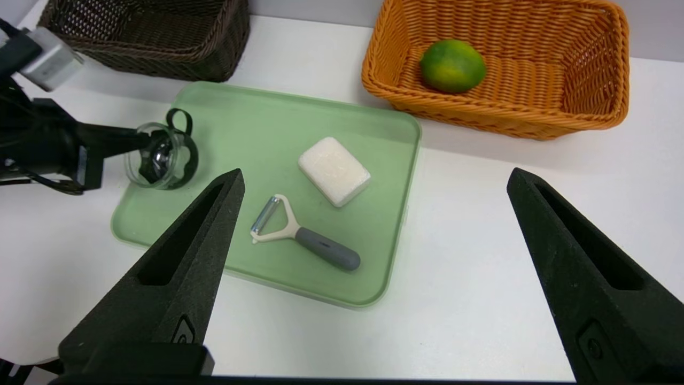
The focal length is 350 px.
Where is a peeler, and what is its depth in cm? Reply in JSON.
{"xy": [333, 252], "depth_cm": 40.5}
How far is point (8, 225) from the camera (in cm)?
49.5
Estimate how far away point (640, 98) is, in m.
0.475
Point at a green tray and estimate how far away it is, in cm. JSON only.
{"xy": [257, 126], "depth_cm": 51.3}
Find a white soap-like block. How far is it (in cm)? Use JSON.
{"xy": [338, 174], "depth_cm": 44.0}
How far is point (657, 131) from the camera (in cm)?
45.2
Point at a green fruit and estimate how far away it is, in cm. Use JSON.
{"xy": [452, 63], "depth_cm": 43.2}
